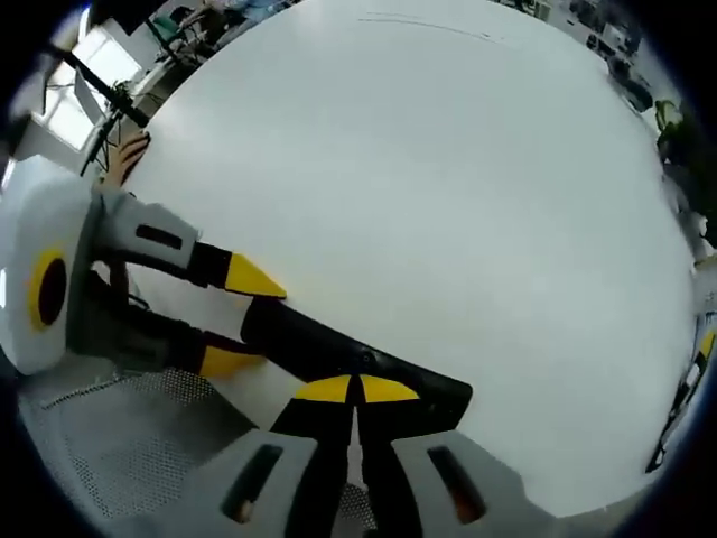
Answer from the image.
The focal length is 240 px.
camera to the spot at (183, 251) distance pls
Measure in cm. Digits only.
8.9

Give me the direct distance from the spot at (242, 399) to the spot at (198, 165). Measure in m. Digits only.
0.261

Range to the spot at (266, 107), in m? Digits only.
0.221

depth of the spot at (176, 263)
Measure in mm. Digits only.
86

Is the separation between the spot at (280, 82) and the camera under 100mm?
no

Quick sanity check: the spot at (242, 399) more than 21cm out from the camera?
no

